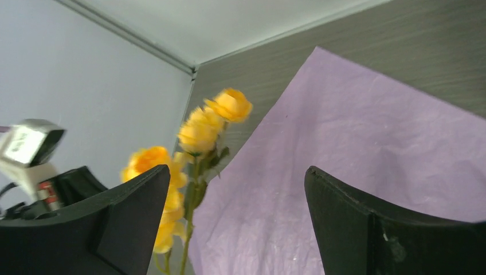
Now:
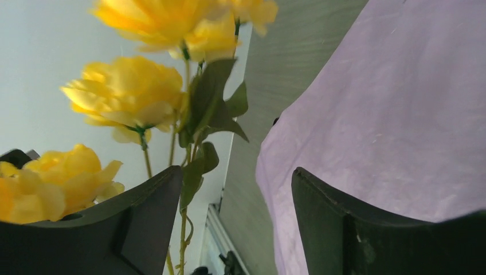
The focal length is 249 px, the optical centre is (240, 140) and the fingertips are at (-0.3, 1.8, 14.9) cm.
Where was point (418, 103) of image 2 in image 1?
[296, 173]
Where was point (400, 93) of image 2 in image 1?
[287, 167]
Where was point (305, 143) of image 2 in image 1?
[227, 204]
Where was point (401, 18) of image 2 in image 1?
[285, 125]
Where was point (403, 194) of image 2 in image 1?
[293, 230]
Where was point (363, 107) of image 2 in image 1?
[266, 176]
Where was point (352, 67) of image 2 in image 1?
[259, 151]
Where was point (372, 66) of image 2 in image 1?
[271, 151]
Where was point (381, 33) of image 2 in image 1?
[275, 132]
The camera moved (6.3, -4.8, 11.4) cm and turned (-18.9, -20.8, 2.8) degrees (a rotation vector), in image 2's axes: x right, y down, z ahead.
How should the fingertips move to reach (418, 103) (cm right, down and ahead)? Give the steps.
Same point in image 1: (296, 173)
Lens distortion: small
With the camera's turn undone = (296, 173) rotated by (18.9, 20.8, -2.8) degrees = (407, 82)
Parallax in y = 82 - 103 = -21 px
Pixels from centre = 82 - 140 = -58 px
Depth = (focal length * move down - pixels from centre * move ahead) / parallax = (249 * (-4.8) - (-58) * 11.4) / (-21) = (-1195.2 - (-661.2)) / (-21) = -534 / (-21) = 25.4 cm
Right of the camera: about 18.4 cm
Down from the camera: about -3.9 cm
From the fingertips = (right, down, depth) - fingertips = (18.4, -3.9, 25.4) - (-0.3, 1.8, 14.9) = (18.7, -5.7, 10.5) cm
If I closed now, would that point be between the fingertips? no
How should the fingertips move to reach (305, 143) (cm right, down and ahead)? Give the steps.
Same point in image 1: (227, 204)
Lens distortion: small
With the camera's turn undone = (227, 204) rotated by (18.9, 20.8, -2.8) degrees = (321, 119)
Parallax in y = 119 - 143 = -24 px
Pixels from centre = 119 - 140 = -21 px
Depth = (focal length * move down - pixels from centre * move ahead) / parallax = (249 * (-4.8) - (-21) * 11.4) / (-24) = (-1195.2 - (-239.4)) / (-24) = -955.8 / (-24) = 39.8 cm
Right of the camera = (x - centre x) * depth / focal length = (305 - 240) * 39.8 / 249 = 10.4 cm
Down from the camera = (y - centre y) * depth / focal length = (143 - 140) * 39.8 / 249 = 0.5 cm
From the fingertips = (right, down, depth) - fingertips = (10.4, 0.5, 39.8) - (-0.3, 1.8, 14.9) = (10.7, -1.3, 24.9) cm
If I closed now, would that point be between the fingertips? no
